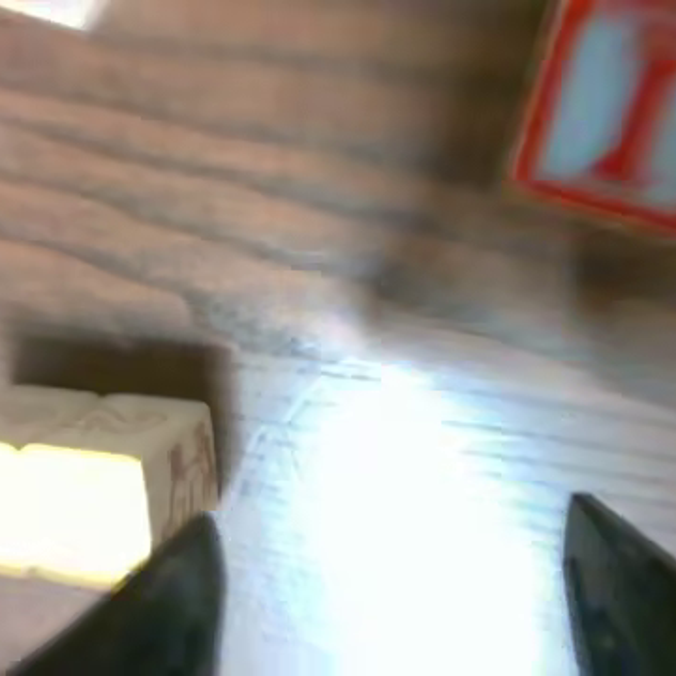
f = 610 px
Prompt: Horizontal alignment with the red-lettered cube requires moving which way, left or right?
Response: right

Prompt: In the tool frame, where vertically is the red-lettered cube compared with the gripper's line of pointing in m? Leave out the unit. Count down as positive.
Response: -0.064

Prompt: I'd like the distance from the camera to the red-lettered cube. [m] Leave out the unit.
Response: 0.082

